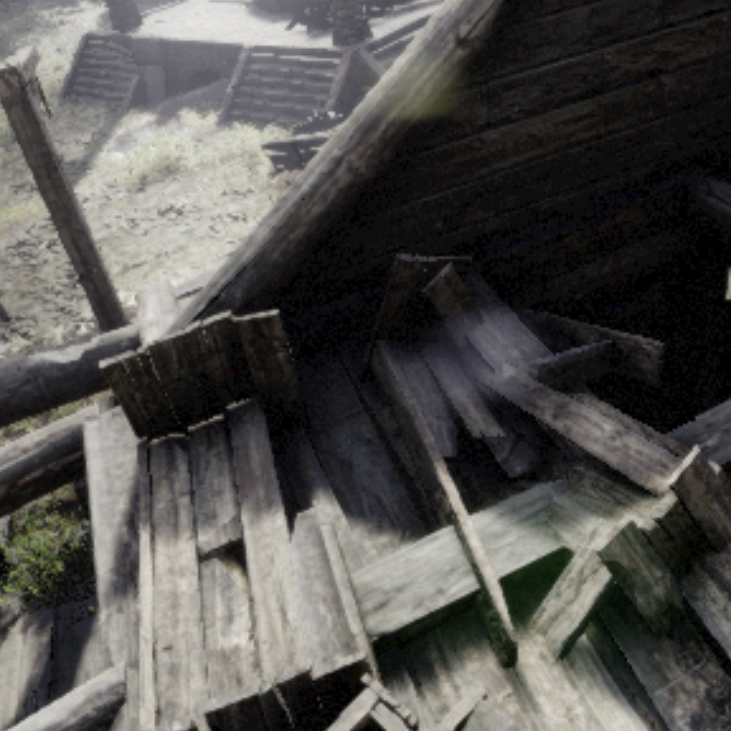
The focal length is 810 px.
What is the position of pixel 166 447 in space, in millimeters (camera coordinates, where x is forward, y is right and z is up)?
(5182, -1161, -433)

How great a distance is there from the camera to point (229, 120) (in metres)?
20.5

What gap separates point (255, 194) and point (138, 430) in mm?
12044

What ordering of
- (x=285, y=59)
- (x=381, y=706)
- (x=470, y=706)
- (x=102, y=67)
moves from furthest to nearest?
1. (x=102, y=67)
2. (x=285, y=59)
3. (x=470, y=706)
4. (x=381, y=706)

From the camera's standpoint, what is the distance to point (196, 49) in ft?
71.8

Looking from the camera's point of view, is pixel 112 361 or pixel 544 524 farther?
pixel 112 361

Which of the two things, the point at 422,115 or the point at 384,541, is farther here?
the point at 422,115

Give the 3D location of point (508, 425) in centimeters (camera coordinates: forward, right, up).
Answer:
(489, 86, -32)

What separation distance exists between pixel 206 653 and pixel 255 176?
14.4 meters

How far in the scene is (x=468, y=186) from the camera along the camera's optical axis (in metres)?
5.91

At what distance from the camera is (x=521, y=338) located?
210 inches

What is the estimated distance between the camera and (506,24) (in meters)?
5.21

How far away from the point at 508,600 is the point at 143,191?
1559 cm

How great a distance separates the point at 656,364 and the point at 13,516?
27.0 feet

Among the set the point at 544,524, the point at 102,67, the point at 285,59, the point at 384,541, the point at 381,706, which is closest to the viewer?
the point at 381,706

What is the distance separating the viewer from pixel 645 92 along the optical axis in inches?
233

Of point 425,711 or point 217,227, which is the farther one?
point 217,227

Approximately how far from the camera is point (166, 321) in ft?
22.8

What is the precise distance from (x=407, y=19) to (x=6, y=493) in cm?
1733

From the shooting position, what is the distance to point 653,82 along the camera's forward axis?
232 inches

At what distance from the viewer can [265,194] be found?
16443mm

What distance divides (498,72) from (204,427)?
10.2 ft

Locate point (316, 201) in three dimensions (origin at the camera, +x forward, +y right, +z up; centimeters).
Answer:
(536, -32, 111)
